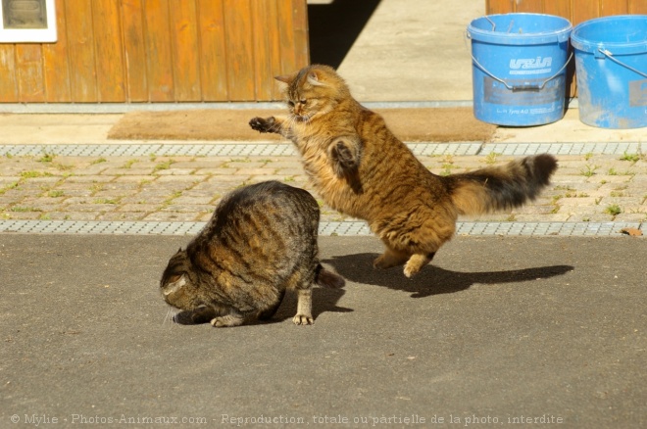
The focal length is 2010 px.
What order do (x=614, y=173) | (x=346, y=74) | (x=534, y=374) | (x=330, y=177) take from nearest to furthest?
1. (x=534, y=374)
2. (x=330, y=177)
3. (x=614, y=173)
4. (x=346, y=74)

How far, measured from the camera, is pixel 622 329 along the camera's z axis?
11.5 meters

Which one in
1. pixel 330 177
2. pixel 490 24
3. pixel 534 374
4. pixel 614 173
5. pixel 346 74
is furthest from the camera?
pixel 346 74

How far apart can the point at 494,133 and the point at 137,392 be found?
9.97 meters

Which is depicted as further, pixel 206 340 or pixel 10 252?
pixel 10 252

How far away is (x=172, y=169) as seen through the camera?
61.9 feet

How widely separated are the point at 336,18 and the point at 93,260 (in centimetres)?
1683

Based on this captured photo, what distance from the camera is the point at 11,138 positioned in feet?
69.5

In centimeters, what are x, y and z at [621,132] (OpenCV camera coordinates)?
(287, -79, 1945)

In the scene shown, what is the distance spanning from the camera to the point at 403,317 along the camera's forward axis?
482 inches

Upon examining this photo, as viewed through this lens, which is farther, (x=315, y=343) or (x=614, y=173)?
(x=614, y=173)

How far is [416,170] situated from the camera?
13.0 m

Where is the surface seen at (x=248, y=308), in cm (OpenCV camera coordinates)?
(-44, 55, 1187)

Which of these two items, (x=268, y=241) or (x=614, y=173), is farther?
(x=614, y=173)

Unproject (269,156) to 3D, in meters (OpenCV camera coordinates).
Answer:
(-0.52, -0.56, 19.34)

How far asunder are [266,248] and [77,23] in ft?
35.9

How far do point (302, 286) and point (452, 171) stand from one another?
19.1 feet

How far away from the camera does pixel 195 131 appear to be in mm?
20656

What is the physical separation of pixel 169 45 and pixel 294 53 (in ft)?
4.78

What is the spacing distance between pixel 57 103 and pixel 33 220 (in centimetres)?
653

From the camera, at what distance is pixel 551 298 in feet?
41.2

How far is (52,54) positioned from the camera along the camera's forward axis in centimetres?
2248

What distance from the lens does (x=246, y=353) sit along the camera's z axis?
11375 mm
